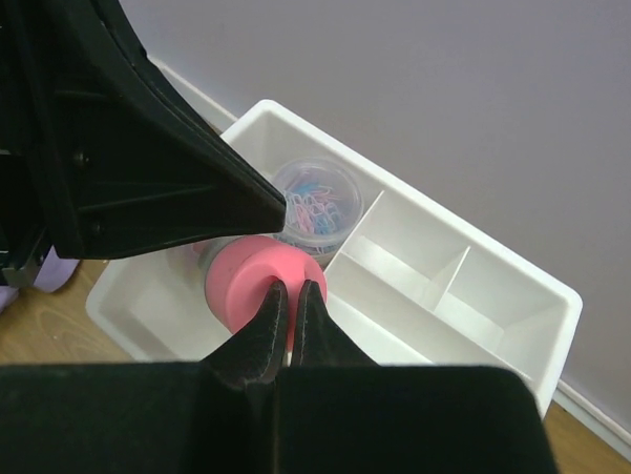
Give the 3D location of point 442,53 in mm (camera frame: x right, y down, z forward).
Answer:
(106, -153, 342)

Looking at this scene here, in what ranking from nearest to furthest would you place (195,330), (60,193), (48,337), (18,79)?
1. (18,79)
2. (60,193)
3. (195,330)
4. (48,337)

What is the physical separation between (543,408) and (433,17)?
28.9 centimetres

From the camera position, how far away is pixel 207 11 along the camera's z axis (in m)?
0.501

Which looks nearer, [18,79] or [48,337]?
[18,79]

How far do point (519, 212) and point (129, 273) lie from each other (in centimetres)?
34.4

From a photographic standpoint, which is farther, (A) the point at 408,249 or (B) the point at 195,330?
(A) the point at 408,249

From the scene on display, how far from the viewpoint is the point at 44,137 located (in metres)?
0.117

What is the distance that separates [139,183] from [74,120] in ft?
0.098

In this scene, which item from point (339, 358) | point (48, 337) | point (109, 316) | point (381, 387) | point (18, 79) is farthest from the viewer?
point (48, 337)

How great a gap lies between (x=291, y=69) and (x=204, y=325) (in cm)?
33.3

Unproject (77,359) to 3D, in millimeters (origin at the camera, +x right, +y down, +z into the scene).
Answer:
(-245, 126, 418)

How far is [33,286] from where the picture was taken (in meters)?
0.444

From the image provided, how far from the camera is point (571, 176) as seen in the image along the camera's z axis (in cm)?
33.7

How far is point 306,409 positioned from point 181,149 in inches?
5.02

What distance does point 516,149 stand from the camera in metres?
0.355

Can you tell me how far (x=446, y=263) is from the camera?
0.894 feet

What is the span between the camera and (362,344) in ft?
0.887

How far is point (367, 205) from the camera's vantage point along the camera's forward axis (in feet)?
0.869

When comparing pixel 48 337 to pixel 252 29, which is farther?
pixel 252 29

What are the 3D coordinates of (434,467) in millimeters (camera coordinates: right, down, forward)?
(8, 16, 29)

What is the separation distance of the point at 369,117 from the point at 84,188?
34.9 centimetres

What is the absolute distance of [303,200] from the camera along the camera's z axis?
0.849 feet
